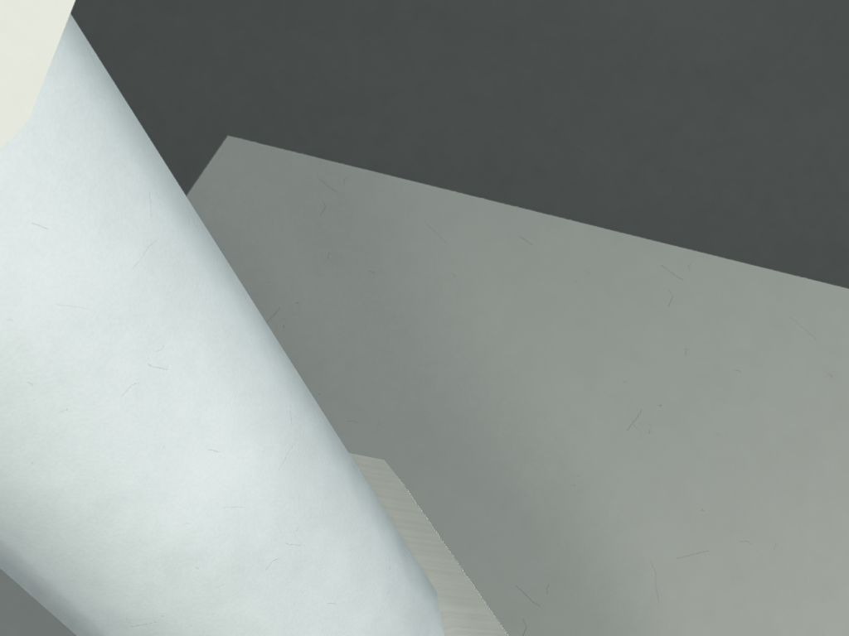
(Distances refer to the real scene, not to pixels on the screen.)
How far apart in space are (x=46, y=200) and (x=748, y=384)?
0.527m

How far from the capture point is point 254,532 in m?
0.367

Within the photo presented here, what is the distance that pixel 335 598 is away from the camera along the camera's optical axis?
40.8 cm

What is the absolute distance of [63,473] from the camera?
31.8 cm

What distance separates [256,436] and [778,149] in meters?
1.396

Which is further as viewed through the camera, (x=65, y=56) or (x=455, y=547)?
(x=455, y=547)

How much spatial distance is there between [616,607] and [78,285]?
0.446m

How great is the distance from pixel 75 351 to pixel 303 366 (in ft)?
1.629

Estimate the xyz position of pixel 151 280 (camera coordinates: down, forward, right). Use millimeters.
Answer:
(-7, 308, -52)

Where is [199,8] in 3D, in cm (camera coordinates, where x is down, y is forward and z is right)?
(-36.6, 192.8, -26.6)

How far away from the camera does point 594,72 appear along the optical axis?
5.842ft

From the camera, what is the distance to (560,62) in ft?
5.896

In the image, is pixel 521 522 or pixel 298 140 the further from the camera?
pixel 298 140

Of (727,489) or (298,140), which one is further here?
(298,140)

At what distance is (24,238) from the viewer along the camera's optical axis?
27.6 cm

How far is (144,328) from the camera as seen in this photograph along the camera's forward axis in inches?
12.16

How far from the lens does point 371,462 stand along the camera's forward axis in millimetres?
544

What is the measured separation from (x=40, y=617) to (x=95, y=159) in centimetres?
47.8

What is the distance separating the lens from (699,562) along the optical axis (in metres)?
0.701

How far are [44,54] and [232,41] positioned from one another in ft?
5.540

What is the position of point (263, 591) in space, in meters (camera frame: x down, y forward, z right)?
(0.064, 0.381, -0.038)

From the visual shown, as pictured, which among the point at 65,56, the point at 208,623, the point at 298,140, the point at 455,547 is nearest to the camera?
the point at 65,56

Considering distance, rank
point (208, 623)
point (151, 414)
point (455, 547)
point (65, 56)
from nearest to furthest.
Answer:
point (65, 56) < point (151, 414) < point (208, 623) < point (455, 547)
